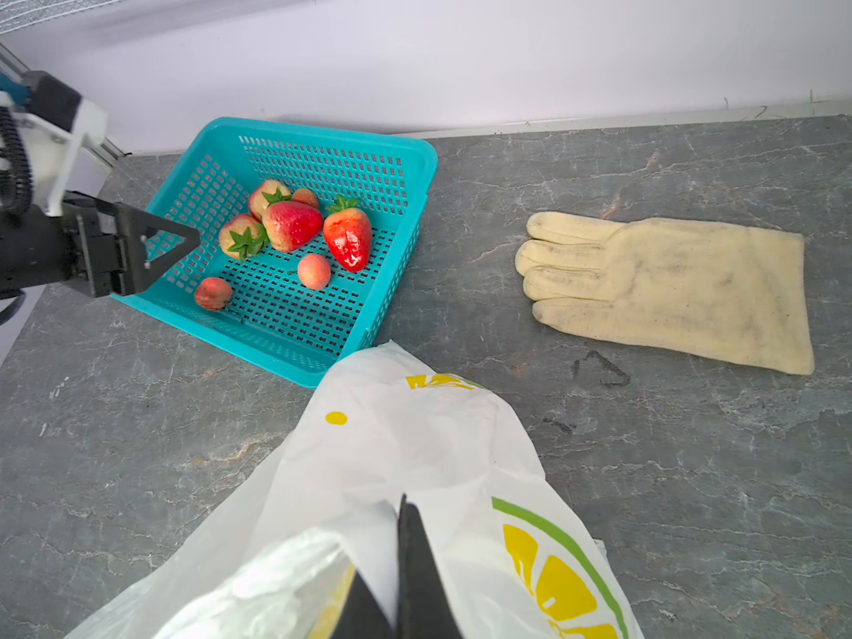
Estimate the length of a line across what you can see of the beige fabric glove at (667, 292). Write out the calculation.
True size ≈ 13.0 cm
Opposite edges: (658, 347), (680, 220)
Size in pixels = sqrt((680 - 658)^2 + (347 - 220)^2) = 129 px
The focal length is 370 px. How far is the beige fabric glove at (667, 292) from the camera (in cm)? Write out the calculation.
Depth = focal length * true size / size in pixels = 370 * 13.0 / 129 = 37.3 cm
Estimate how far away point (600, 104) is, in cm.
46.4
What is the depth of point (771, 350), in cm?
31.8
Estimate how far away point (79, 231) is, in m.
0.27
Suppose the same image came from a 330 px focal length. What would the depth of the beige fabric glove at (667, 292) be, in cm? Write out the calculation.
Depth = focal length * true size / size in pixels = 330 * 13.0 / 129 = 33.3 cm
